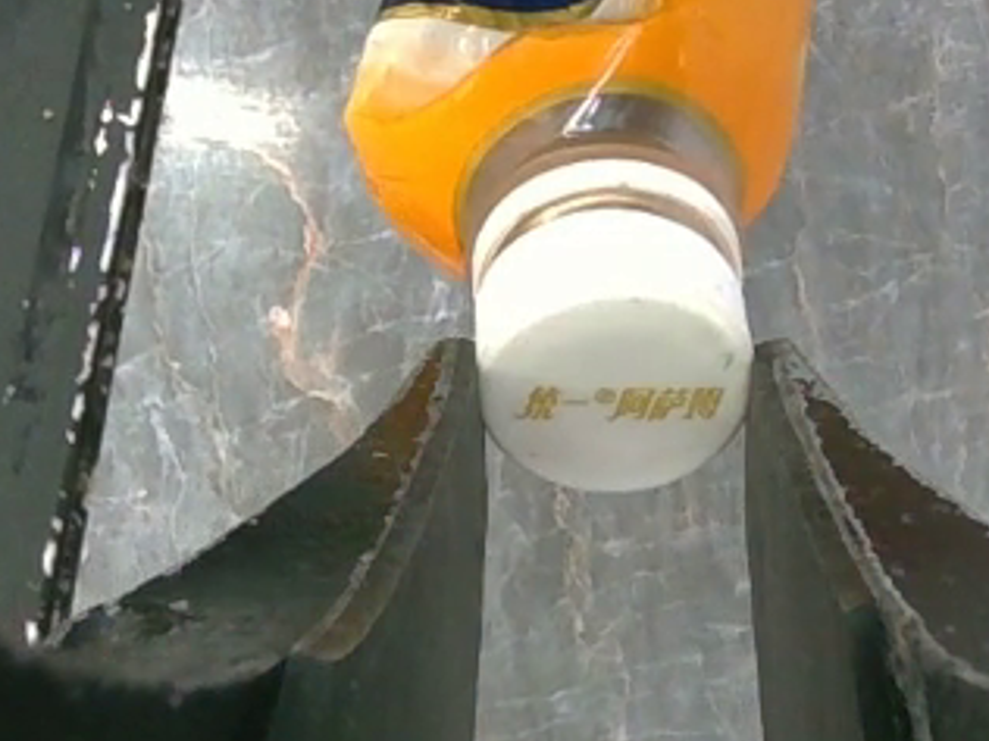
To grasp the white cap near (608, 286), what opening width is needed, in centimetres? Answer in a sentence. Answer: To fit around the white cap near (608, 286), the fingers should spread 2.7 cm.
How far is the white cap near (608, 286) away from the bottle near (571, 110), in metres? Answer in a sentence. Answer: A straight line from the white cap near (608, 286) to the bottle near (571, 110) would be 0.032 m long.
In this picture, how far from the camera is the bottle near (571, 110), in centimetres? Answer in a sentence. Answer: The bottle near (571, 110) appears at a camera distance of 15.8 cm.
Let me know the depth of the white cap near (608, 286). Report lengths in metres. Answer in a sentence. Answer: From the lens, the white cap near (608, 286) is about 0.132 m away.
